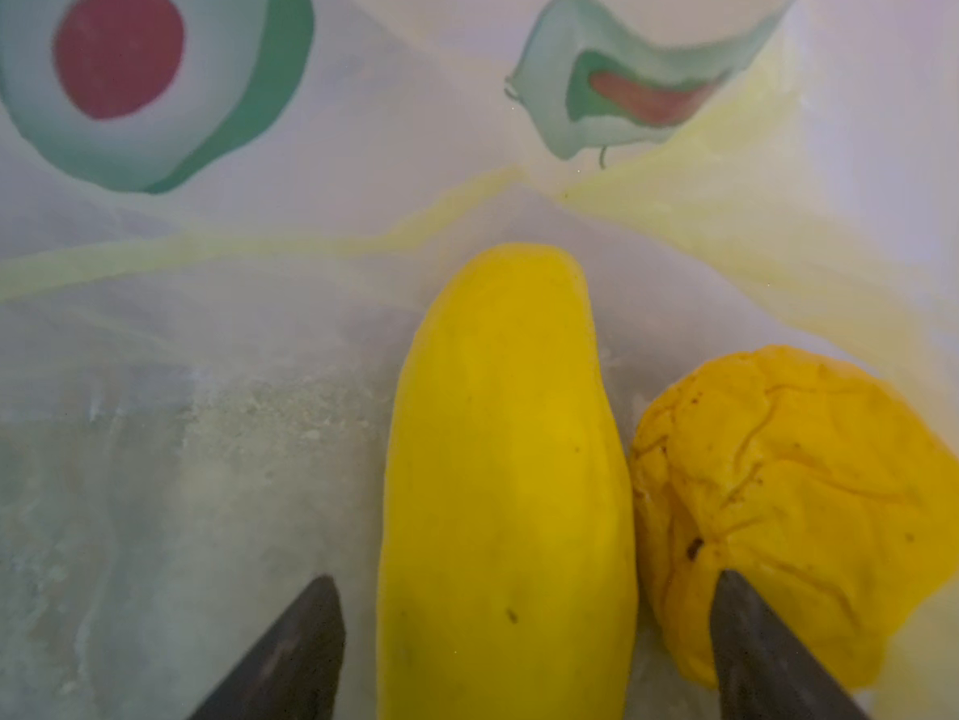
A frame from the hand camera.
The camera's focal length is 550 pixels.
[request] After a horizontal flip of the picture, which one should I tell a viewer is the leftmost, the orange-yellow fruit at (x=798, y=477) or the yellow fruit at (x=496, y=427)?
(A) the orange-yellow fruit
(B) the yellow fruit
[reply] A
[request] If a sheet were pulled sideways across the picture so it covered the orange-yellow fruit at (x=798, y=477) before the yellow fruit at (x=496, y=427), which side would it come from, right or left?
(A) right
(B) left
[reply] A
